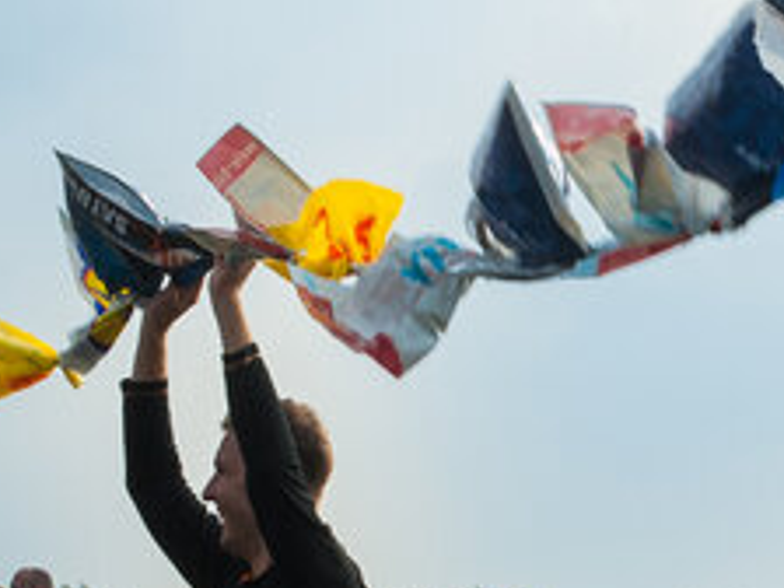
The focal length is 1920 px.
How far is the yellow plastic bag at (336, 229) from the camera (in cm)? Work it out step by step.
Opposite edges: (301, 269), (385, 186)
Physical span: about 24.2 cm
Span in the image = sqrt((385 - 301)^2 + (269 - 186)^2) = 118 px
Distance from the camera = focal length * physical span / span in the image = 1920 * 24.2 / 118 = 393.8 cm
